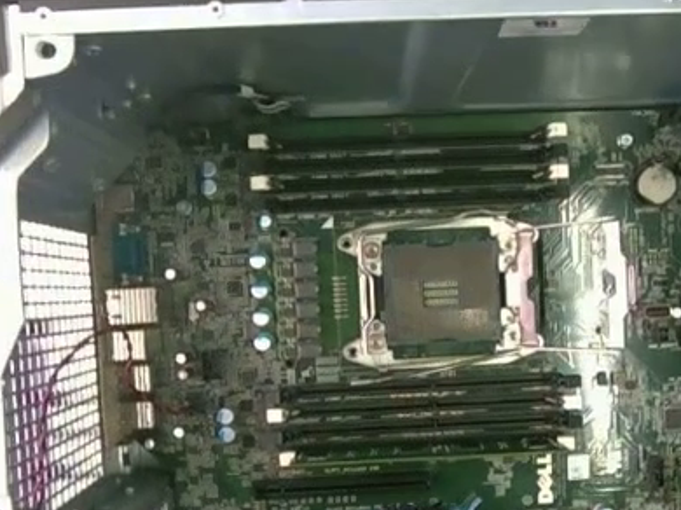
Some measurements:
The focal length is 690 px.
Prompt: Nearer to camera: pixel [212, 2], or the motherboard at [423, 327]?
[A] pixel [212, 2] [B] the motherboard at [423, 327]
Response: [A] pixel [212, 2]

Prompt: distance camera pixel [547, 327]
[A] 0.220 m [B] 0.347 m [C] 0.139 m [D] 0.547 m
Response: [B] 0.347 m

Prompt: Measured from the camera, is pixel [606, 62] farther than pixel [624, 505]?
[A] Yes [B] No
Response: [B] No

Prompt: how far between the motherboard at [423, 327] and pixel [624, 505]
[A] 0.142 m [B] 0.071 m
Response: [A] 0.142 m

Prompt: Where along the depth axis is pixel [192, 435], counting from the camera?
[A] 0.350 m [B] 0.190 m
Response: [A] 0.350 m

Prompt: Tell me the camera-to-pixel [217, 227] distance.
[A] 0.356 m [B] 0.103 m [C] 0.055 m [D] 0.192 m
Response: [A] 0.356 m

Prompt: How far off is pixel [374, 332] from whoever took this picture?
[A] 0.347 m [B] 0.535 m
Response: [A] 0.347 m

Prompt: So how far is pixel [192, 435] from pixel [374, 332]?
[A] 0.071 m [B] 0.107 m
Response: [B] 0.107 m

